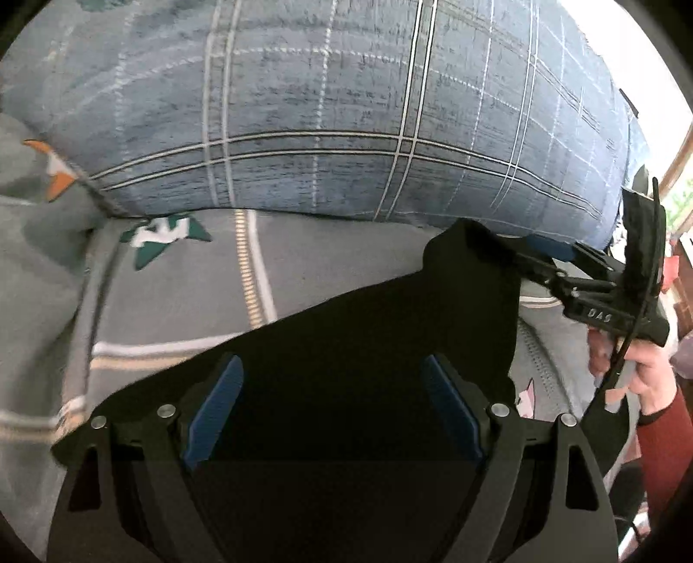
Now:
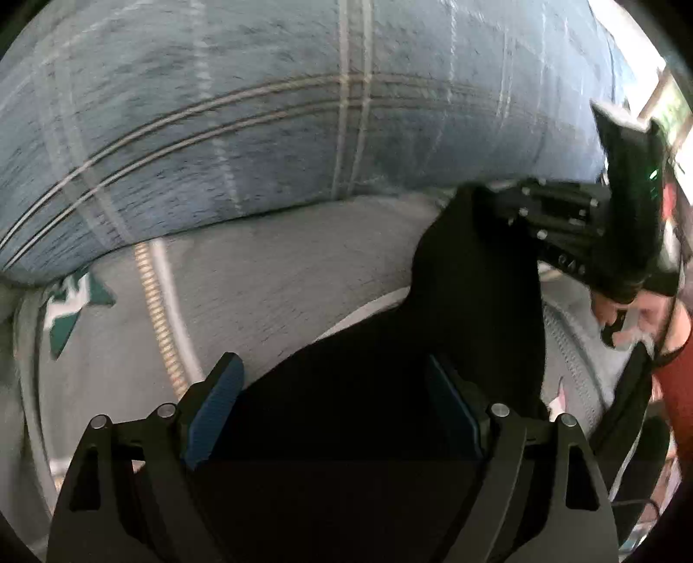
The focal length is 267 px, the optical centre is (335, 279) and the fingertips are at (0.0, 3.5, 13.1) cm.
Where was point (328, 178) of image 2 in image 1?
[376, 203]
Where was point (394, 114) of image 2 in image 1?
[428, 167]
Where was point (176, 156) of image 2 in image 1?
[287, 158]
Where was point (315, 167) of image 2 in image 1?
[370, 193]
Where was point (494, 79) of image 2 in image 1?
[506, 151]
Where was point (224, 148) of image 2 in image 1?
[318, 163]
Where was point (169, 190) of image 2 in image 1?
[274, 178]
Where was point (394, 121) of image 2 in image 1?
[427, 172]
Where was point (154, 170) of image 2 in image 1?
[270, 162]
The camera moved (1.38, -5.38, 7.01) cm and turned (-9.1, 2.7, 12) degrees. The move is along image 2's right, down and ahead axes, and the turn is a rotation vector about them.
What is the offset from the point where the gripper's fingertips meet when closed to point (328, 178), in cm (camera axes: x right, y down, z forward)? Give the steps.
In image 1: (376, 203)
Lens distortion: small
With the camera's turn undone = (376, 203) rotated by (9.1, -2.7, -12) degrees = (343, 149)
Parallax in y = 149 - 178 = -29 px
Pixels from centre = 149 - 279 = -130 px
Depth = (focal length * move down - pixels from centre * move ahead) / parallax = (267 * (-5.38) - (-130) * 7.01) / (-29) = (-1436.46 - (-911.3)) / (-29) = -525.16 / (-29) = 18.1 cm
Right of the camera ~ -0.4 cm
Down from the camera ~ -7.2 cm
Offset = (right, down, depth) - fingertips = (-0.4, -7.2, 18.1) - (0.0, 3.5, 13.1) = (-0.4, -10.7, 5.0) cm
Between the fingers? no
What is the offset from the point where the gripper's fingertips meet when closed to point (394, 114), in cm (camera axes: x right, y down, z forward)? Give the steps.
In image 1: (428, 167)
Lens distortion: too large to triangulate
Depth by eye ~ 15.5 cm
Right of the camera ~ 4.1 cm
Down from the camera ~ -11.4 cm
Offset = (right, down, depth) - fingertips = (4.1, -11.4, 15.5) - (0.0, 3.5, 13.1) = (4.1, -14.9, 2.4) cm
Between the fingers? no
